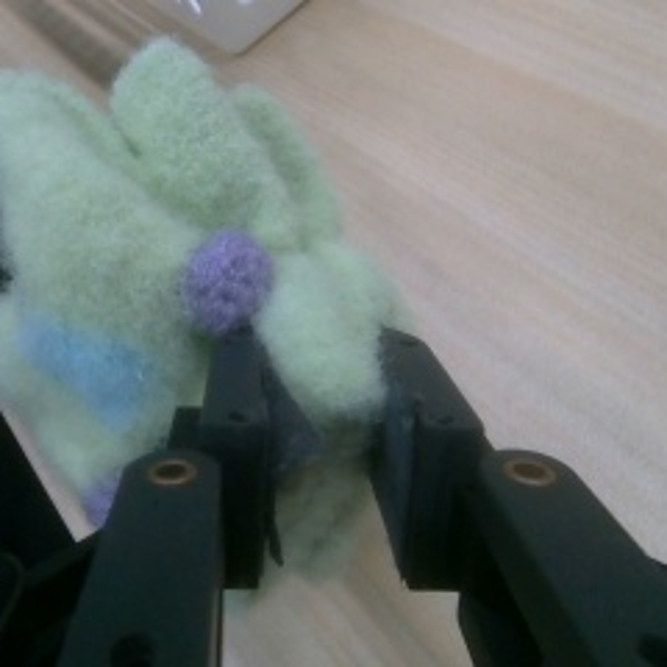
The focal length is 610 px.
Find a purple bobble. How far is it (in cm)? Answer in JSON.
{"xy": [229, 276], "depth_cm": 8.6}
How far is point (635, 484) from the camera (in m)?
0.127
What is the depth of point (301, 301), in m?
0.089
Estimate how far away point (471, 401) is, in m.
0.147
